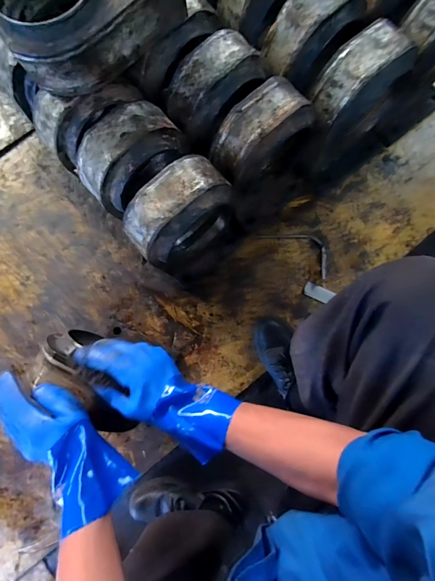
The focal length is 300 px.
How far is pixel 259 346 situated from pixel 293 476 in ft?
1.416

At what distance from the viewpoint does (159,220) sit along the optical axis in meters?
0.523

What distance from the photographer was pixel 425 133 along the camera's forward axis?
0.916 meters

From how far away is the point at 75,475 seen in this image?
0.387m

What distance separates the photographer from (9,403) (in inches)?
17.05

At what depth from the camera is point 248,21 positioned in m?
0.642

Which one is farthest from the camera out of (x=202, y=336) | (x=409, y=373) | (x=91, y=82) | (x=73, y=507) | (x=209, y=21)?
(x=202, y=336)

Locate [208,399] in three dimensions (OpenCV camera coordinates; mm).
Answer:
(-12, 153, 420)

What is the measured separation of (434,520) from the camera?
0.735ft

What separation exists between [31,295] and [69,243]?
0.183 meters

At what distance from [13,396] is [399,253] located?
3.115 ft

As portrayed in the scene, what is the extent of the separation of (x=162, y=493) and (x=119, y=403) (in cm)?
44.4

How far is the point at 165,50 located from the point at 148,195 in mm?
319

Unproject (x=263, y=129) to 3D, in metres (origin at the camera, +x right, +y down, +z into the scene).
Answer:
(0.082, -0.288, 0.538)

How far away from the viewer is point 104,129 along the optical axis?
55.2cm

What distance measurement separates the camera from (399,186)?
88.7 centimetres

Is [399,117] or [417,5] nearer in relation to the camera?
[417,5]

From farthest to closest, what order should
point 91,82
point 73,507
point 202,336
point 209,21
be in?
1. point 202,336
2. point 209,21
3. point 91,82
4. point 73,507

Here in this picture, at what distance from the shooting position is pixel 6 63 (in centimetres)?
60.2

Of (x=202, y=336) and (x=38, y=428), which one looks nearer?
(x=38, y=428)

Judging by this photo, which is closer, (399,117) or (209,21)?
(209,21)

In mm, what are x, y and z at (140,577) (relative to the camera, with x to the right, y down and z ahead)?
(-140, 525, 547)

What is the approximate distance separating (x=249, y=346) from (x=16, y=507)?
0.745 meters
